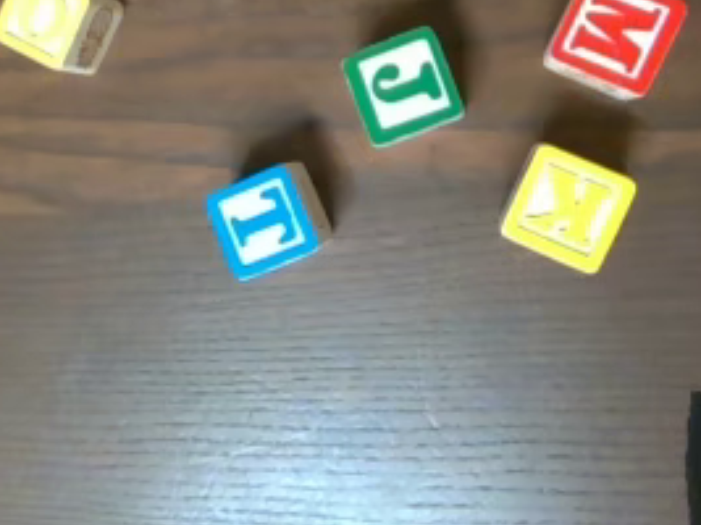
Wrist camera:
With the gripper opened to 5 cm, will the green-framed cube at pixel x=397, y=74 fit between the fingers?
yes

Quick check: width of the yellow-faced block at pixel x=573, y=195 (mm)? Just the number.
30

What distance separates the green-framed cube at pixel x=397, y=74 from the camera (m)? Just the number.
0.264

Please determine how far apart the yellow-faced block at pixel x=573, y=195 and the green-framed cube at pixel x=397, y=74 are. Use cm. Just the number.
6.3

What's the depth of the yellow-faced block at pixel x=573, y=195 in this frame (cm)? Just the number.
25.0

